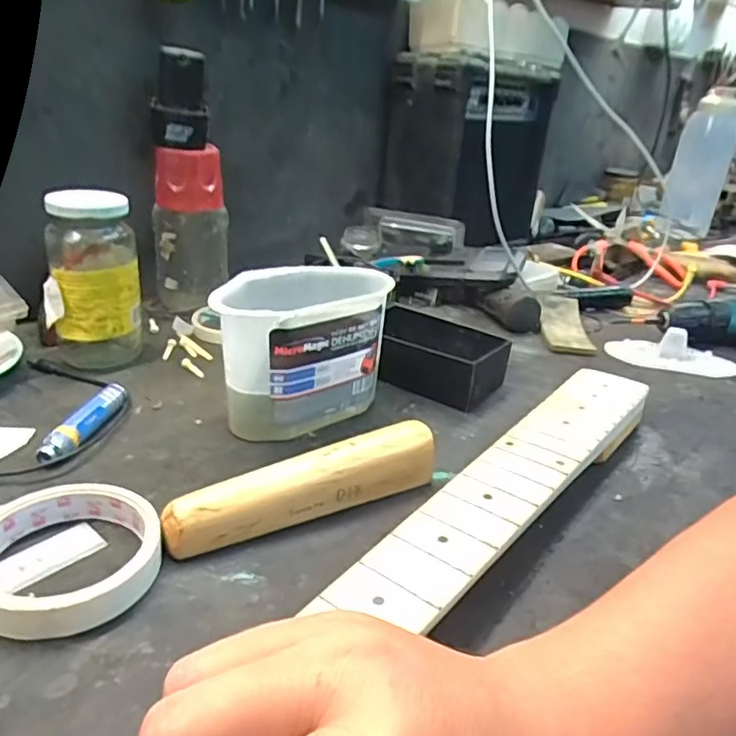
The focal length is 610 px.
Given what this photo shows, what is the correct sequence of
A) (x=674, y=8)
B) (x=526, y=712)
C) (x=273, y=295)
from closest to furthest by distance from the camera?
(x=526, y=712), (x=273, y=295), (x=674, y=8)

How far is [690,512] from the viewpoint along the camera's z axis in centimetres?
39.9

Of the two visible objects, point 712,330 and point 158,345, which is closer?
point 158,345

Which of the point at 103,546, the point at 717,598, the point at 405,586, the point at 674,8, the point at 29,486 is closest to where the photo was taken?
the point at 717,598

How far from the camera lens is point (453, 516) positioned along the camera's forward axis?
33.3cm

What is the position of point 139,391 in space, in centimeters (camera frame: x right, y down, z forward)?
(-17.9, 1.8, 47.9)

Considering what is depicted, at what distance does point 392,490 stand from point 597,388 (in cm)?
20.7

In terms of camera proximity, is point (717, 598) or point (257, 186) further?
point (257, 186)

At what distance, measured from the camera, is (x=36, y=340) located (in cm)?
54.8

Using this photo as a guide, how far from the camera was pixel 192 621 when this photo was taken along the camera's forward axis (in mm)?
292

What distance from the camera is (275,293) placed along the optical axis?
46.0 centimetres

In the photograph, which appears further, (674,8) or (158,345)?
(674,8)

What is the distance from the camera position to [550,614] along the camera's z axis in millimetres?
314

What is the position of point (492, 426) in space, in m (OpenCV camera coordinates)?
(0.098, 0.046, 0.481)

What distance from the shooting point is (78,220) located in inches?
18.28

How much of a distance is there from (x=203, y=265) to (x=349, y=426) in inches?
10.31

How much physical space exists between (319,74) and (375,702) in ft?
2.31

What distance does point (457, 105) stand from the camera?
777 millimetres

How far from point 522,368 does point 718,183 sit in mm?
1160

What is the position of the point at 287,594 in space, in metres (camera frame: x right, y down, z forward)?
(-0.041, 0.115, 0.312)

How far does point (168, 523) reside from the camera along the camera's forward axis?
1.063ft

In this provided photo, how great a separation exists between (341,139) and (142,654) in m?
0.66

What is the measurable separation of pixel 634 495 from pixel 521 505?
0.11 m
